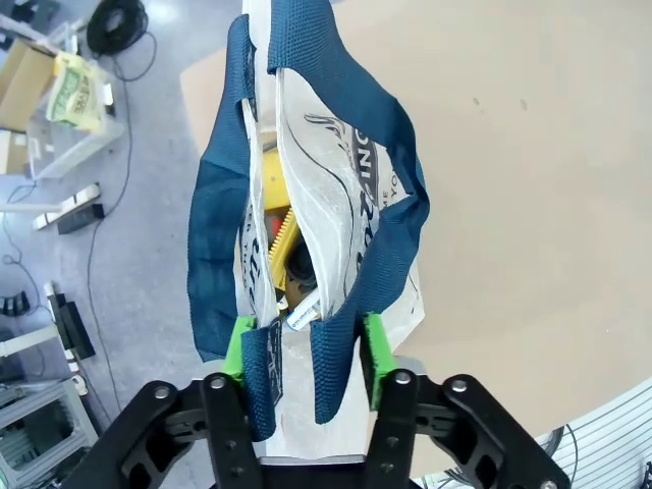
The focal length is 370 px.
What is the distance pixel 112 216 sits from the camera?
1455mm

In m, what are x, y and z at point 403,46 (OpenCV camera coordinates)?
(0.088, -0.229, 0.366)

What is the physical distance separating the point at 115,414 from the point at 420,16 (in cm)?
210.1

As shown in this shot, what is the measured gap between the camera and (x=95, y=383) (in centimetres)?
161.2

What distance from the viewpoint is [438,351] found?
0.397 metres

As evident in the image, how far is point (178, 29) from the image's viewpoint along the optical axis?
4.271ft

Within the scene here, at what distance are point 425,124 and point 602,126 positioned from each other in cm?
22.8

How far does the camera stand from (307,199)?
0.130 m

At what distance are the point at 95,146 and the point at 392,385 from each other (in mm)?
1734

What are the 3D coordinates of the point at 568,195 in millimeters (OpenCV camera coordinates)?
(277, -62, 354)

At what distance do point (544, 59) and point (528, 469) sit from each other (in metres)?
0.442

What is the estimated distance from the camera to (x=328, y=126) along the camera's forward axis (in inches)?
5.69

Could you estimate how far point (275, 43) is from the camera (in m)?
0.116

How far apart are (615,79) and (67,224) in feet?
6.520

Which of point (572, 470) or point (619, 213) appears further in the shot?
point (572, 470)

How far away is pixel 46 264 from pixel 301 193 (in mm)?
2070

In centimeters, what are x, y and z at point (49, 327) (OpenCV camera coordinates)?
(-144.4, 40.7, 151.8)

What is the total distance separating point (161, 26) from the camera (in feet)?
4.305

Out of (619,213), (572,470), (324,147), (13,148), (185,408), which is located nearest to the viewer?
(185,408)

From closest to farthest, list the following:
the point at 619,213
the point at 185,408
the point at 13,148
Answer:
the point at 185,408 < the point at 619,213 < the point at 13,148

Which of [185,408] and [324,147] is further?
[324,147]

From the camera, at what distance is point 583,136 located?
343 millimetres

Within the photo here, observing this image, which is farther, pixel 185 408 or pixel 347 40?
pixel 347 40
